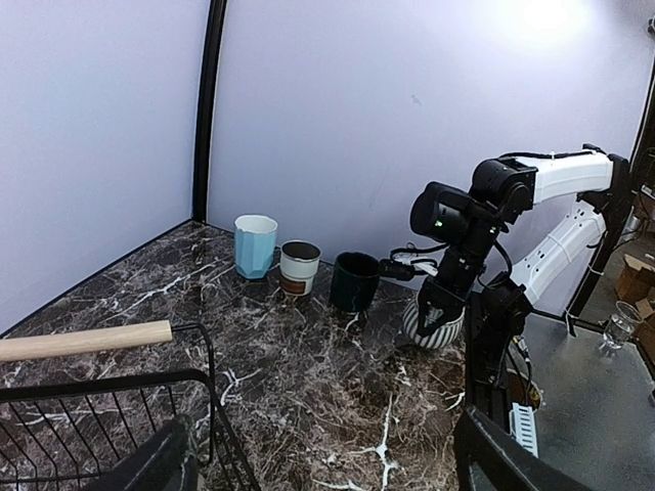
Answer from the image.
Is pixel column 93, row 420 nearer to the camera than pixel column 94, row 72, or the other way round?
Pixel column 93, row 420 sits closer.
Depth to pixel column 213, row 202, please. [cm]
It's roughly 93.8 cm from the lens.
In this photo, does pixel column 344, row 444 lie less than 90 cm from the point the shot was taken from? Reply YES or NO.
YES
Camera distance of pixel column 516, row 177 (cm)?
I'd estimate 38.5 cm.
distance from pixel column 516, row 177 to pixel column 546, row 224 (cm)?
About 39.3 cm apart.
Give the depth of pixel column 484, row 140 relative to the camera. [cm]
It's 64.7 cm away.
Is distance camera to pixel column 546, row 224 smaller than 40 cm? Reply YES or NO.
NO
